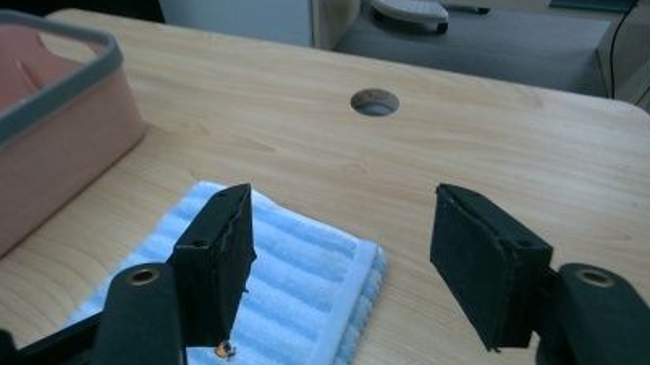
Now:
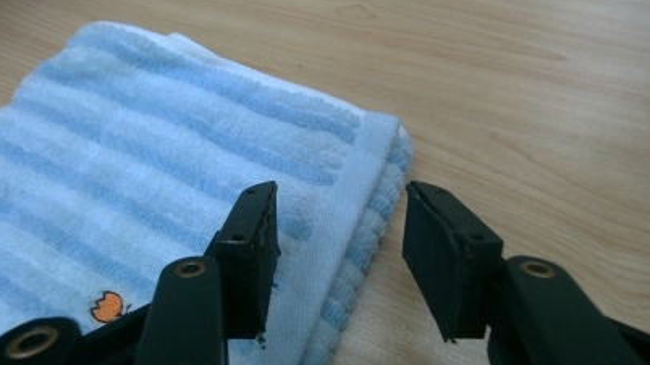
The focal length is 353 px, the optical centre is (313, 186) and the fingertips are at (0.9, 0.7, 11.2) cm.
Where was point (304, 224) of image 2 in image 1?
[327, 303]
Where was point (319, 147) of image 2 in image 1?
[334, 260]
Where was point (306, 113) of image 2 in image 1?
[326, 240]
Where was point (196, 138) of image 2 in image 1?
[265, 253]
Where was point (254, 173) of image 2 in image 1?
[298, 274]
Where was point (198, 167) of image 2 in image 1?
[266, 270]
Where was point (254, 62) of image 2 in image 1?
[292, 202]
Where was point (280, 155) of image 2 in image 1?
[312, 264]
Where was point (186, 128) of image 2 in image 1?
[259, 248]
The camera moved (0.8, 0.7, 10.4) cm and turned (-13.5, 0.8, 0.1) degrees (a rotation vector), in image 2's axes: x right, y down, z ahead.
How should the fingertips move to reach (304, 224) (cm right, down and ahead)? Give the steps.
In image 1: (327, 303)
Lens distortion: small
Corrected for the turn = (327, 303) rotated by (13.5, -0.8, -0.1) degrees = (322, 216)
Disparity in x = 322 - 304 = 18 px
Pixels from centre = 322 - 313 = 9 px
Depth = (focal length × move right - pixels from centre × move ahead) / disparity = (353 × 0.8 - 9 × 10.4) / 18 = (282.4 - 93.6) / 18 = 188.8 / 18 = 10.5 cm
Right of the camera = (x - centre x) × depth / focal length = (304 - 313) × 10.5 / 353 = -0.3 cm
Down from the camera = (y - centre y) × depth / focal length = (224 - 186) × 10.5 / 353 = 1.1 cm
Offset = (right, down, depth) - fingertips = (-0.3, 1.1, 10.5) - (0.9, 0.7, 11.2) = (-1.2, 0.4, -0.7) cm
If I closed now, would that point be between the fingertips? yes
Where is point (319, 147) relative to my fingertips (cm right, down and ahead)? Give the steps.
In image 1: (334, 260)
Lens distortion: small
Corrected for the turn = (334, 260) rotated by (13.5, -0.8, -0.1) degrees = (329, 176)
Disparity in y = 176 - 147 = 29 px
Pixels from centre = 176 - 186 = -10 px
Depth = (focal length × move down - pixels from centre × move ahead) / disparity = (353 × 0.7 - (-10) × 10.4) / 29 = (247.1 - (-104)) / 29 = 351.1 / 29 = 12.1 cm
Right of the camera = (x - centre x) × depth / focal length = (319 - 313) × 12.1 / 353 = 0.2 cm
Down from the camera = (y - centre y) × depth / focal length = (147 - 186) × 12.1 / 353 = -1.3 cm
Offset = (right, down, depth) - fingertips = (0.2, -1.3, 12.1) - (0.9, 0.7, 11.2) = (-0.7, -2.0, 0.9) cm
If I closed now, would that point be between the fingertips? maybe
